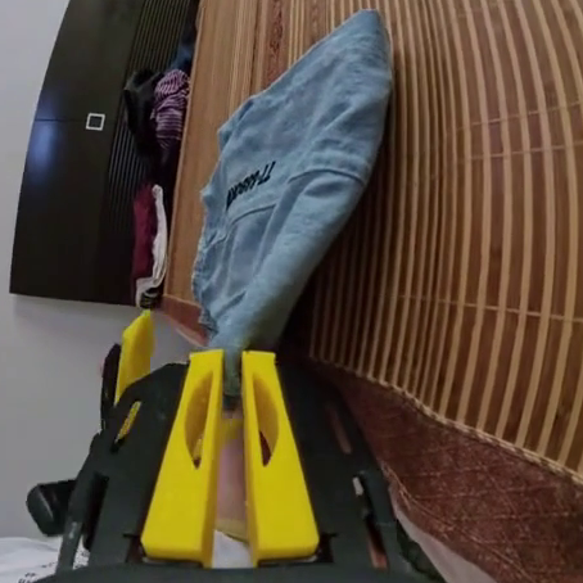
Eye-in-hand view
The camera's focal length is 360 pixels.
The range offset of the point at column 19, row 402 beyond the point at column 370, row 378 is ninety-two centimetres.
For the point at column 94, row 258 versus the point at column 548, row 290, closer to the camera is the point at column 548, row 290.
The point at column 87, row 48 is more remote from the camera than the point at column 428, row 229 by ninety-one centimetres.
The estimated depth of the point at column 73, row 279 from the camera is one hundred nineteen centimetres.
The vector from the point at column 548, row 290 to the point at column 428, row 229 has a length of eight centimetres.
